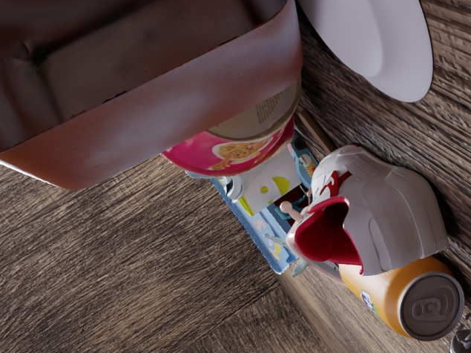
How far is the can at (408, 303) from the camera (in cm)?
68.3
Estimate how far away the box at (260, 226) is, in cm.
110.3
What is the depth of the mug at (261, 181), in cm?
101.1
